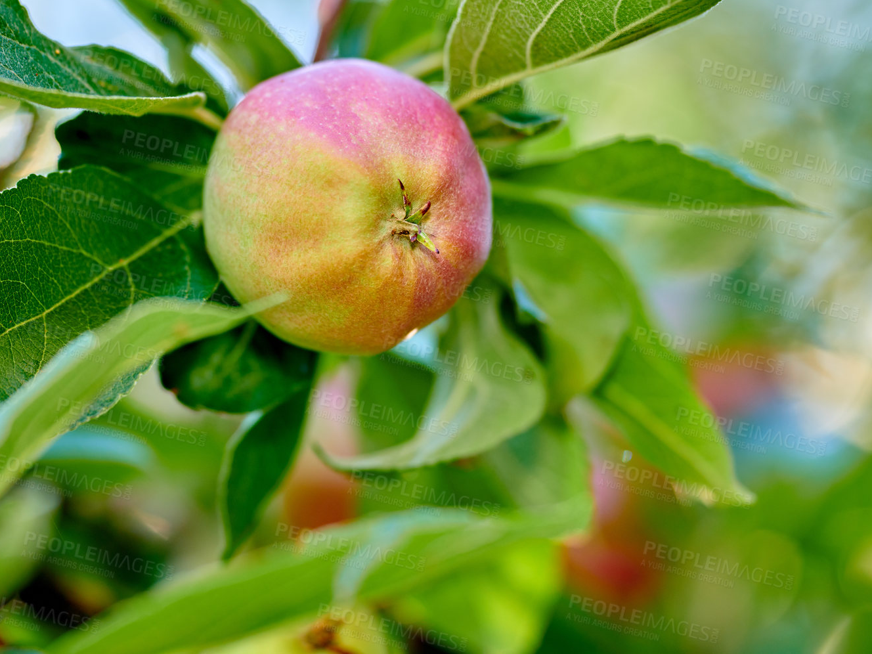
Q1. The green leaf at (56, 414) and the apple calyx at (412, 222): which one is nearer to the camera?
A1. the green leaf

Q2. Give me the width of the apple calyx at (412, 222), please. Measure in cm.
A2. 1 centimeter

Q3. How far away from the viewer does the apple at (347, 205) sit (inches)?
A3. 11 inches

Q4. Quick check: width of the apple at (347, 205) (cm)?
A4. 7 centimeters

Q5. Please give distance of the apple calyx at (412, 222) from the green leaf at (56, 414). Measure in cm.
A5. 9 centimeters

